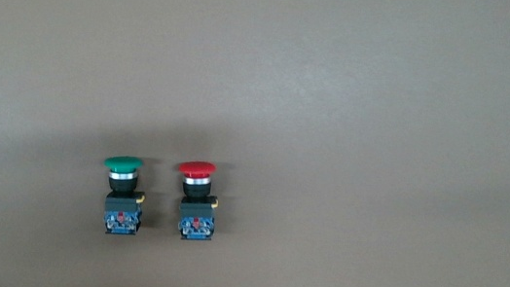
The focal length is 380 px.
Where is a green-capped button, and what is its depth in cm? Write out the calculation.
Pixel: (123, 164)
Edge pixels: (105, 164), (141, 164)
Apparent size = 141 - 105 = 36 px
Real size ≈ 3.6 cm
Distance = focal length * real size / apparent size = 380 * 3.6 / 36 = 38.0 cm
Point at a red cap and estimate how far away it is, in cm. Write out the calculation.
Pixel: (196, 169)
Edge pixels: (180, 170), (214, 170)
Apparent size = 214 - 180 = 34 px
Real size ≈ 3.4 cm
Distance = focal length * real size / apparent size = 380 * 3.4 / 34 = 38.0 cm
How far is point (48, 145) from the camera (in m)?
0.405
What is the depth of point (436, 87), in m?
0.381
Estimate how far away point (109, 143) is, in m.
0.403
